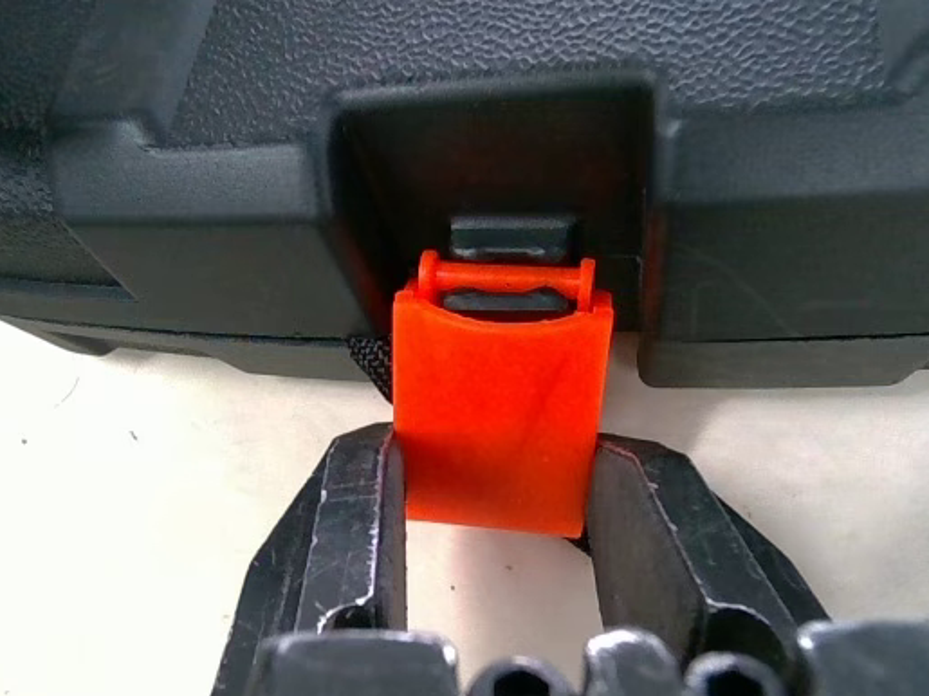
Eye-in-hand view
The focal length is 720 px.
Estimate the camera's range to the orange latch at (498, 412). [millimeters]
~97 mm
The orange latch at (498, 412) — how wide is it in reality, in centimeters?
~2.9 cm
